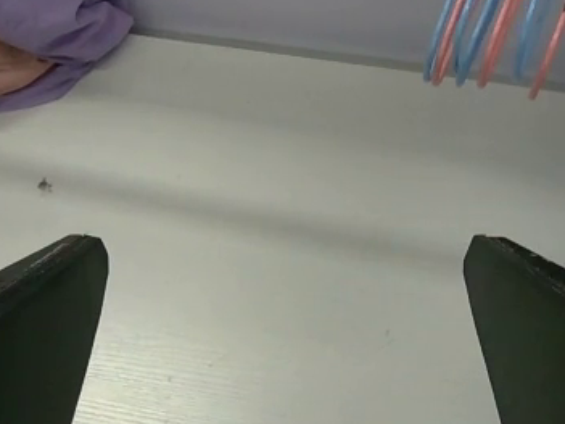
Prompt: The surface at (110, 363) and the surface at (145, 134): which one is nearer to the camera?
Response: surface at (110, 363)

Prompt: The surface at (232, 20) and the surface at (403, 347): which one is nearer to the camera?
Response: surface at (403, 347)

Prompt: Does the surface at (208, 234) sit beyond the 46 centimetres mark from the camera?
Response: Yes

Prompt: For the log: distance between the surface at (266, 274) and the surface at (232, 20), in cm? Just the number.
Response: 36.6

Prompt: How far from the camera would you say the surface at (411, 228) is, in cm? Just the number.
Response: 62.4

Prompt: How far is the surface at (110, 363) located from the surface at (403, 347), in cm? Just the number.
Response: 24.9

